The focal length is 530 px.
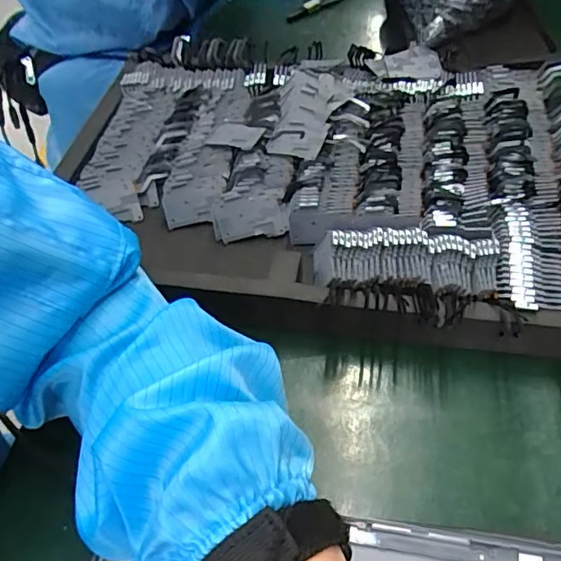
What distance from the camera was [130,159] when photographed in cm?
46.7

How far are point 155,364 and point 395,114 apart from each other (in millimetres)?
314

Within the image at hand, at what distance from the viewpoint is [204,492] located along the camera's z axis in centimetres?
20.7

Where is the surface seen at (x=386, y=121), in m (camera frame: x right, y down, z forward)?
(0.091, -0.137, 0.454)

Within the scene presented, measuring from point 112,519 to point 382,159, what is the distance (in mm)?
322

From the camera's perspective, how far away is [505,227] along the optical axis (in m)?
0.368

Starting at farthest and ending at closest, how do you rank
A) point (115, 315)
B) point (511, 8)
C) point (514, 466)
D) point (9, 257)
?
point (511, 8) → point (514, 466) → point (115, 315) → point (9, 257)

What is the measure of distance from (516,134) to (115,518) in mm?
398

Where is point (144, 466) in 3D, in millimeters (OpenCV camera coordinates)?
(-57, 78, 225)

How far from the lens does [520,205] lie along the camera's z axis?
0.379m

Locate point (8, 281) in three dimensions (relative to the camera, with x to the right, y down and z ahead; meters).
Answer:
(-0.127, 0.001, 0.255)

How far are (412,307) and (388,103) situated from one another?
0.212m

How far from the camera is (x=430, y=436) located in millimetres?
334

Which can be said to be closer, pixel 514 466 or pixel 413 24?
pixel 514 466

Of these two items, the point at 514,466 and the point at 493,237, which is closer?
the point at 514,466

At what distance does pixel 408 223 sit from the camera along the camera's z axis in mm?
391

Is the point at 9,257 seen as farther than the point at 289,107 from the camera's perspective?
No

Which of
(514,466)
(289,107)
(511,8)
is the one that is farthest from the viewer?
(511,8)

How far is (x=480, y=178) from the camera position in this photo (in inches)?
16.16

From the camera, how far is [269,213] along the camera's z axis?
0.419 meters

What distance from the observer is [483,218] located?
38.0cm

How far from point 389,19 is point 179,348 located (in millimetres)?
574

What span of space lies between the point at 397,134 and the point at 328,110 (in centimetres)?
6.4
